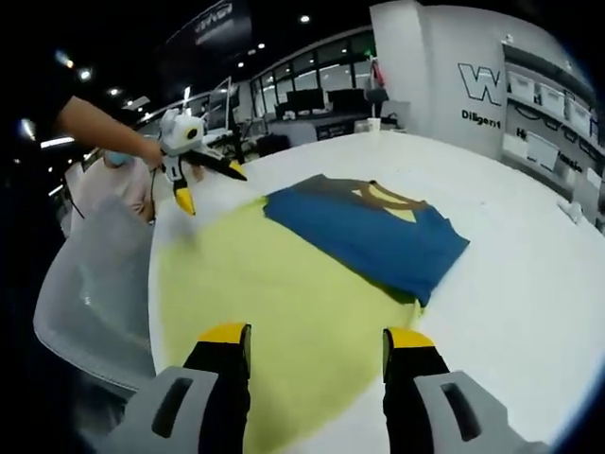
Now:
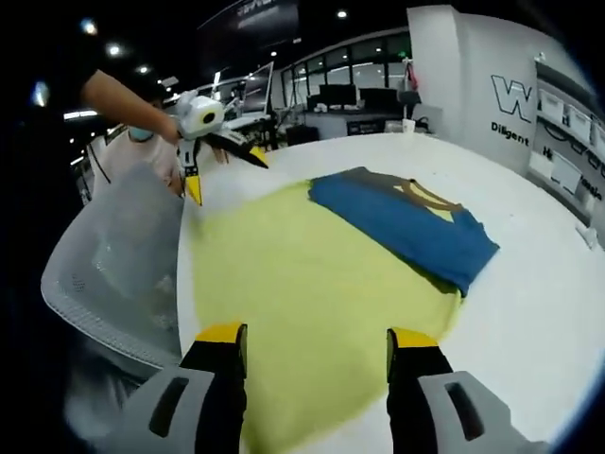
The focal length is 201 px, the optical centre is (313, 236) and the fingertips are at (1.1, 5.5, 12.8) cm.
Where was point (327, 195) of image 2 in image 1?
[281, 210]
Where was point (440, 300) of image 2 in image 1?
[397, 311]
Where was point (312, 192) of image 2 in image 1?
[267, 208]
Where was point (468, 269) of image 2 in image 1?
[431, 273]
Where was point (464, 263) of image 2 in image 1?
[427, 267]
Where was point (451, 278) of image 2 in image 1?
[408, 288]
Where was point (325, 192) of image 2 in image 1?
[279, 207]
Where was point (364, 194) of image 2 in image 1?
[319, 204]
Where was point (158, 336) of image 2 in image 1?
[134, 362]
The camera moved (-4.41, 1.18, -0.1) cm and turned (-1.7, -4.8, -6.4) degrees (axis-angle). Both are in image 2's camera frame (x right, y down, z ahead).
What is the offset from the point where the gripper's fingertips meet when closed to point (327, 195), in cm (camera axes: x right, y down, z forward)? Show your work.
In image 1: (281, 210)
Lens distortion: small
Without the rotation = (281, 210) rotated by (1.7, 4.8, 6.4) degrees = (301, 202)
Parallax in x = 301 - 327 = -26 px
Pixels from centre = 301 - 313 = -12 px
Depth = (focal length * move right - pixels from centre * move ahead) / parallax = (201 * (-4.41) - (-12) * (-0.1)) / (-26) = (-886.41 - 1.2) / (-26) = -887.61 / (-26) = 34.1 cm
Right of the camera ≈ 2.4 cm
Down from the camera ≈ -7.2 cm
From the fingertips = (right, down, depth) - fingertips = (2.4, -7.2, 34.1) - (1.1, 5.5, 12.8) = (1.3, -12.7, 21.3) cm
Would closing now pinch that exact spot? no
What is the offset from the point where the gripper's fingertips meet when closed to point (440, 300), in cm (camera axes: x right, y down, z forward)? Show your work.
In image 1: (397, 311)
Lens distortion: too large to triangulate
Depth by eye ≈ 17.1 cm
Right of the camera ≈ 13.1 cm
Down from the camera ≈ 6.6 cm
From the fingertips = (right, down, depth) - fingertips = (13.1, 6.6, 17.1) - (1.1, 5.5, 12.8) = (12.0, 1.1, 4.3) cm
Would closing now pinch that exact spot? no
